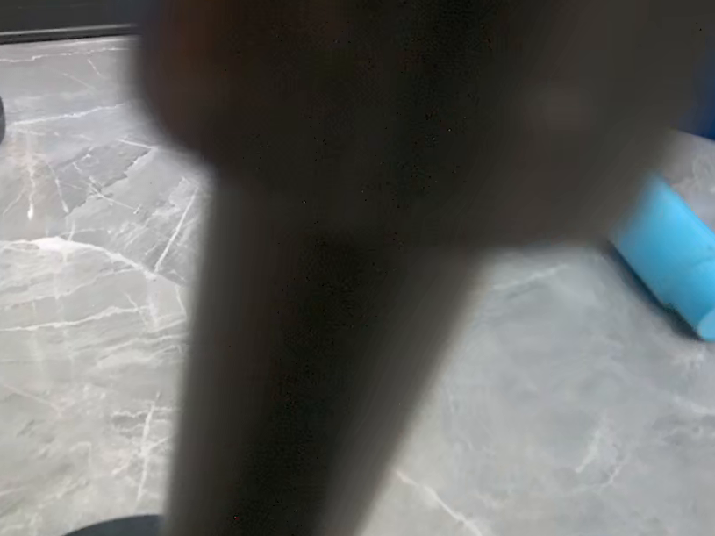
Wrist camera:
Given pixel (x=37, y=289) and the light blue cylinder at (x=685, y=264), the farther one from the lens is the light blue cylinder at (x=685, y=264).
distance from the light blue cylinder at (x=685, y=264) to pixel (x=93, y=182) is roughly 265 millimetres
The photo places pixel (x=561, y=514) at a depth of 198 millimetres.
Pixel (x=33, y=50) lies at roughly 373 millimetres from the camera.
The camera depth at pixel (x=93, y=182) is 265 millimetres.
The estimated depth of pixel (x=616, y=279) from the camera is 327 millimetres.
